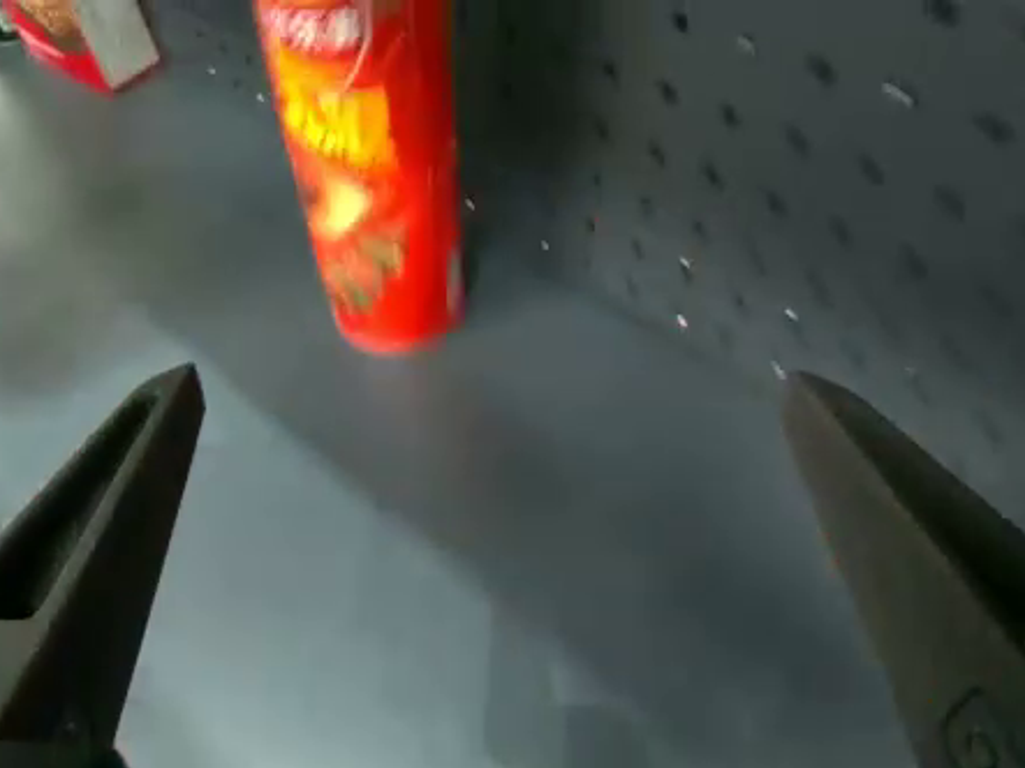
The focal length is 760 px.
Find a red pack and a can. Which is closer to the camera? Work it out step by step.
Red pack: at (89, 38), depth ≈ 47.2 cm
Can: at (357, 49), depth ≈ 24.1 cm
Comparison: 24.1 < 47.2
Closer: can
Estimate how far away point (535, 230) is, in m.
0.374
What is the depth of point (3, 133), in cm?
49.3
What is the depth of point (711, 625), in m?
0.282
